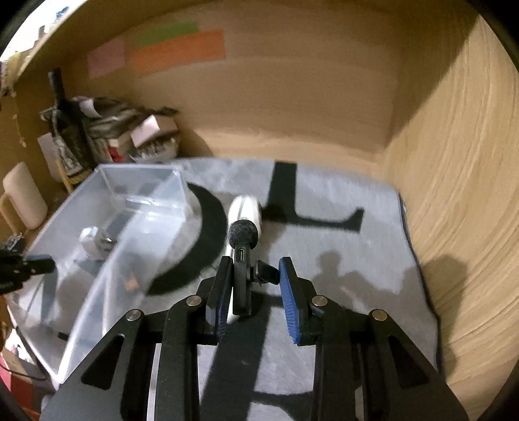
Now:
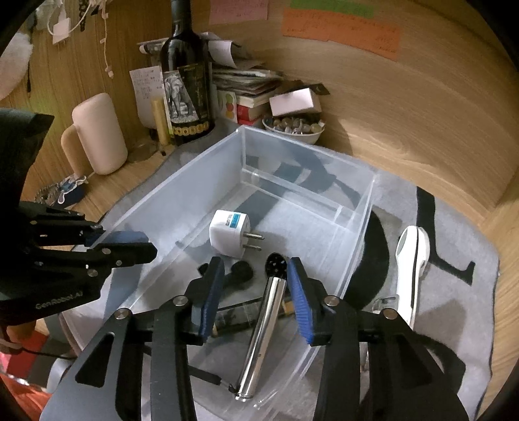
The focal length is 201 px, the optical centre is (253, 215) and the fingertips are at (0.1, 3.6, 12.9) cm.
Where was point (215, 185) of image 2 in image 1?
[94, 214]
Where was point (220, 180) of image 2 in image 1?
[96, 210]
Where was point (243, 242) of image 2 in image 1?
[103, 247]
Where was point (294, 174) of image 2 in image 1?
[150, 189]
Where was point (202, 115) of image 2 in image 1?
[84, 164]
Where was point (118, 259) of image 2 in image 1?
[32, 269]
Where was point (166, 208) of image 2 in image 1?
[64, 238]
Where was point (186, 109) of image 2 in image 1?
[72, 163]
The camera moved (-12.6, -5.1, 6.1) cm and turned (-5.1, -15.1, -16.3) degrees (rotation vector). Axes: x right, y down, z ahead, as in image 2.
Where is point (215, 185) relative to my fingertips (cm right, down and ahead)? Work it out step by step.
Same point in image 1: (94, 214)
Lens distortion: too large to triangulate
Estimated depth ≈ 22.5 cm
Right of the camera ≈ -4.4 cm
Down from the camera ≈ -3.4 cm
Offset = (right, down, depth) − fingertips = (-4.4, -3.4, 22.5) − (0.1, 3.6, 12.9) = (-4.5, -7.0, 9.6) cm
If I closed now, would that point be between the fingertips? no
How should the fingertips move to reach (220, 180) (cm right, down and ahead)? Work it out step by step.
Same point in image 1: (96, 210)
Lens distortion: too large to triangulate
Estimated depth ≈ 22.8 cm
Right of the camera ≈ -3.9 cm
Down from the camera ≈ -4.0 cm
Offset = (right, down, depth) − fingertips = (-3.9, -4.0, 22.8) − (0.1, 3.6, 12.9) = (-4.0, -7.6, 9.9) cm
If I closed now, would that point be between the fingertips? no
